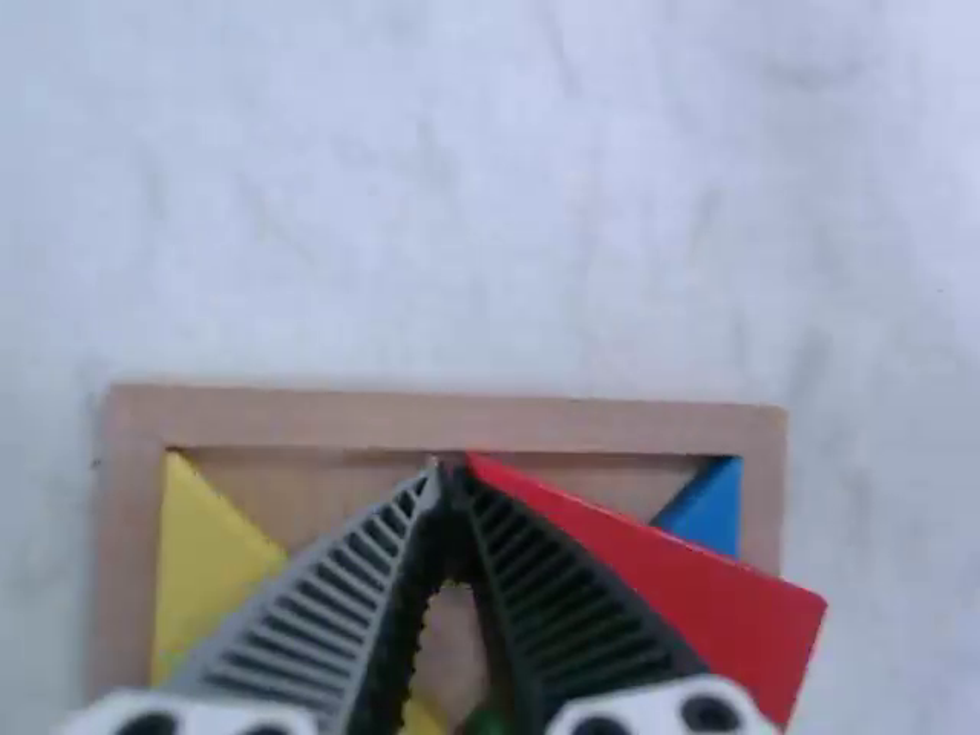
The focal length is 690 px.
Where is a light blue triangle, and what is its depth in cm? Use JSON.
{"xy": [702, 513], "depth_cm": 13.1}
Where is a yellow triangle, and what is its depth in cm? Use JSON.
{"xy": [212, 555], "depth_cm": 11.6}
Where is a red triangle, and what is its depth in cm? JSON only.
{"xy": [746, 620], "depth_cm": 12.2}
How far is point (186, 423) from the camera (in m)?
0.11
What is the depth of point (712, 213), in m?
0.14
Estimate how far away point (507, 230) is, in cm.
13.2
